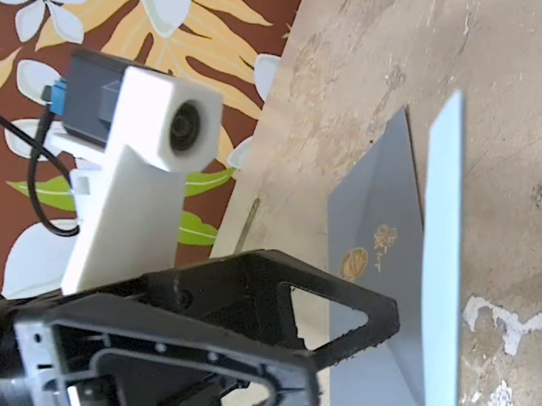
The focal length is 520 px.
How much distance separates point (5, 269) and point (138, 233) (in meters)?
0.553

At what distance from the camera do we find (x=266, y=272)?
26.3 cm

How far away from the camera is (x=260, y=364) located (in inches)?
6.54

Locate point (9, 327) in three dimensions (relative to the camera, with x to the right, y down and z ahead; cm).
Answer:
(-10.3, 5.1, 25.6)

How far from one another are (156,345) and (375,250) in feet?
0.701

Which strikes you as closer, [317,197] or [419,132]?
[419,132]

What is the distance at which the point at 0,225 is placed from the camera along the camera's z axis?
0.726 meters

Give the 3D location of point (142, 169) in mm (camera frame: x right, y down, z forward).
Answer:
(-45, -10, 229)

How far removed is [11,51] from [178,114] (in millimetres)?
567

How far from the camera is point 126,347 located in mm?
175

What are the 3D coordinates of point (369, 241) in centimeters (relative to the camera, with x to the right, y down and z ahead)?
(7.0, 2.6, 37.3)

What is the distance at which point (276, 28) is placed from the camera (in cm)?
82.3

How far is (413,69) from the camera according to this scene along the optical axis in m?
0.404

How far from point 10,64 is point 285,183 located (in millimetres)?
348

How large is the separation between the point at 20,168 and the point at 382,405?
1.872ft

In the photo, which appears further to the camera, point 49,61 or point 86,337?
point 49,61

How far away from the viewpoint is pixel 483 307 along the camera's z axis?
9.55 inches

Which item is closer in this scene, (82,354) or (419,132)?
(82,354)

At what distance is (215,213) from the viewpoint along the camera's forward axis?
801 mm

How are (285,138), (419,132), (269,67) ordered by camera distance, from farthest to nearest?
1. (269,67)
2. (285,138)
3. (419,132)

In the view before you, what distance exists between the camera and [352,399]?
323 mm

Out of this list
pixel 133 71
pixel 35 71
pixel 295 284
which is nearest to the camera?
pixel 133 71

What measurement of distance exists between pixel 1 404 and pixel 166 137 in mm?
128
